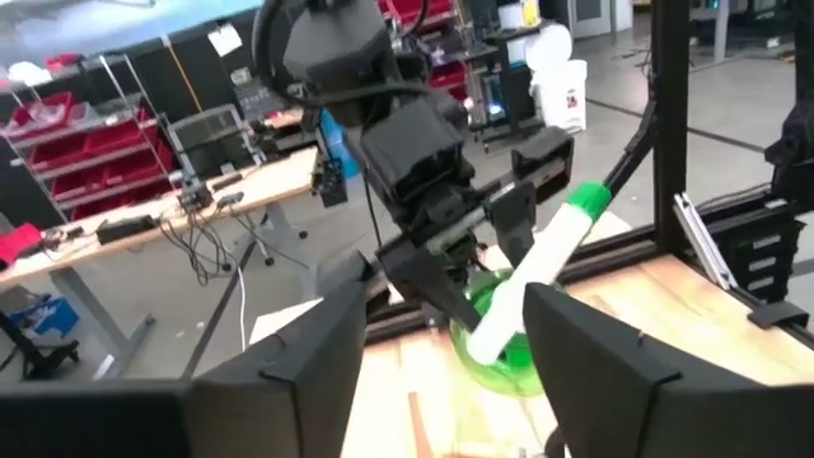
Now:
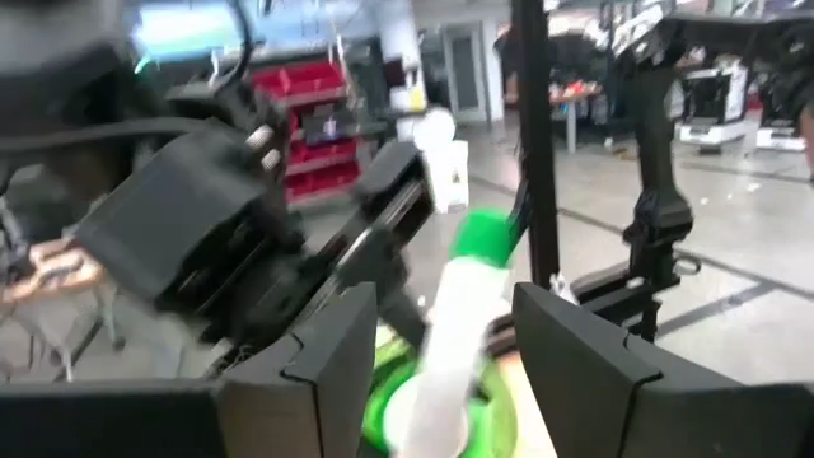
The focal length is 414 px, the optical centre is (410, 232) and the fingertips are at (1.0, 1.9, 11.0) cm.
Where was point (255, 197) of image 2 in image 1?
[459, 140]
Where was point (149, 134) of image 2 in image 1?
[400, 91]
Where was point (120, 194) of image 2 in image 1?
[387, 126]
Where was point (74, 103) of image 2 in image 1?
[368, 70]
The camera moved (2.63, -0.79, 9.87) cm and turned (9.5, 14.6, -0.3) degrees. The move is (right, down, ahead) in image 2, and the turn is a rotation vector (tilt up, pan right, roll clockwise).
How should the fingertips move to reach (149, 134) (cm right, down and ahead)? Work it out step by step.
Match in image 1: (400, 91)
Lens distortion: small
With the camera's turn undone = (400, 91) rotated by (-9.5, -14.6, 0.3) degrees = (294, 160)
Parallax in x = 294 - 149 = 145 px
Pixels from centre = 294 - 410 = -116 px
Depth = (focal length * move right - pixels from centre * move ahead) / parallax = (414 * 2.63 - (-116) * 9.87) / 145 = (1088.82 - (-1144.92)) / 145 = 2233.74 / 145 = 15.4 cm
Right of the camera = (x - centre x) * depth / focal length = (149 - 410) * 15.4 / 414 = -9.7 cm
Down from the camera = (y - centre y) * depth / focal length = (134 - 232) * 15.4 / 414 = -3.6 cm
Offset = (right, down, depth) - fingertips = (-9.7, -3.6, 15.4) - (1.0, 1.9, 11.0) = (-10.7, -5.5, 4.4) cm
Would the fingertips close on that exact spot? no
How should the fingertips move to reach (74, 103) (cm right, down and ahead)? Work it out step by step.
Match in image 1: (368, 70)
Lens distortion: small
With the camera's turn undone = (368, 70) rotated by (-9.5, -14.6, 0.3) degrees = (262, 138)
Parallax in x = 262 - 74 = 188 px
Pixels from centre = 262 - 410 = -148 px
Depth = (focal length * move right - pixels from centre * move ahead) / parallax = (414 * 2.63 - (-148) * 9.87) / 188 = (1088.82 - (-1460.76)) / 188 = 2549.58 / 188 = 13.6 cm
Right of the camera ≈ -11.2 cm
Down from the camera ≈ -4.3 cm
Offset = (right, down, depth) - fingertips = (-11.2, -4.3, 13.6) - (1.0, 1.9, 11.0) = (-12.2, -6.2, 2.6) cm
Would the fingertips close on that exact spot? no
